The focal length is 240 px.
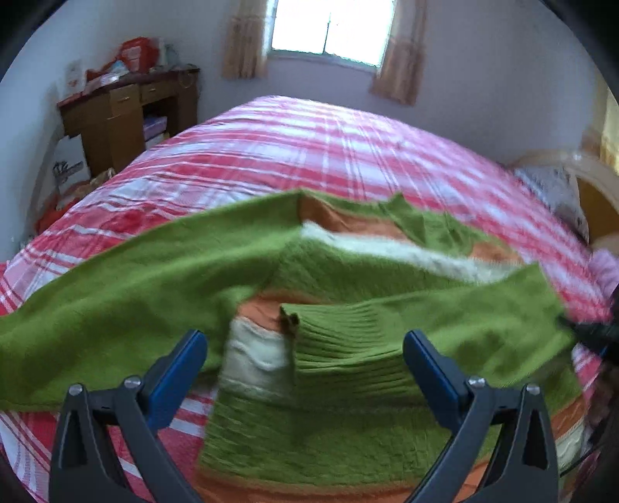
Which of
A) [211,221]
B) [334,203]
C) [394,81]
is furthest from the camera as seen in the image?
[394,81]

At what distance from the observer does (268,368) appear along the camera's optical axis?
4.38 inches

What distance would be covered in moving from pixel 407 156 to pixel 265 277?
50.9cm

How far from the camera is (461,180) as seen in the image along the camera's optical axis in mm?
465

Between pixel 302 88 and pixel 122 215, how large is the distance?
195.9 centimetres

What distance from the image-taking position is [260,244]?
0.571 ft

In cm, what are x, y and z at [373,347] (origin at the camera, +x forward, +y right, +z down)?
(12.8, 4.2, 4.9)

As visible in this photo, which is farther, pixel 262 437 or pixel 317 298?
pixel 317 298

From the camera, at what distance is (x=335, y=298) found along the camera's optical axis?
6.37 inches

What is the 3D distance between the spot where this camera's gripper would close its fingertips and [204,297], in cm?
6.4

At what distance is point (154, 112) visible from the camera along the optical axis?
1.33 m

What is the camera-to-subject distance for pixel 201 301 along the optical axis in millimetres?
139

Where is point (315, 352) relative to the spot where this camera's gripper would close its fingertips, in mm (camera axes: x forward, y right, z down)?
(-14, 7, 11)

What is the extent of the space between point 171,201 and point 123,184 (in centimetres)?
10.6

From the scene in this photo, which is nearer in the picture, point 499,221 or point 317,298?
point 317,298

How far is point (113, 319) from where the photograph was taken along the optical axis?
11.2cm

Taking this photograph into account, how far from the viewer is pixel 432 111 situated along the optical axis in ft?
4.81

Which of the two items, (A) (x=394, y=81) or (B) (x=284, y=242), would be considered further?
(A) (x=394, y=81)

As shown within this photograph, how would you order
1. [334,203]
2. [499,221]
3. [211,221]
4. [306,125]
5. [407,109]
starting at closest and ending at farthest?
[211,221]
[334,203]
[499,221]
[306,125]
[407,109]

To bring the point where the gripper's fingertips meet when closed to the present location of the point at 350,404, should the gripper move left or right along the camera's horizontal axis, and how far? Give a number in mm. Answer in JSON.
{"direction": "right", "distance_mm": 26}

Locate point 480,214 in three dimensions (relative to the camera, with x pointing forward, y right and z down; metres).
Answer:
(0.342, 0.334, -0.091)

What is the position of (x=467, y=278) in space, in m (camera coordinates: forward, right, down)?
(0.205, 0.176, 0.015)

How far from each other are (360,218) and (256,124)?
1.320 feet

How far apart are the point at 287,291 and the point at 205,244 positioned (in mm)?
78

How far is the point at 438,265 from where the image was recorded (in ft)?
0.67

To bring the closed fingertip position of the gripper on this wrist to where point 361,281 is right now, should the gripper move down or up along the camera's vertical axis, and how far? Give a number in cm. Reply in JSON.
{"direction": "up", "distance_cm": 2.1}

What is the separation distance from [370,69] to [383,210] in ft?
6.29
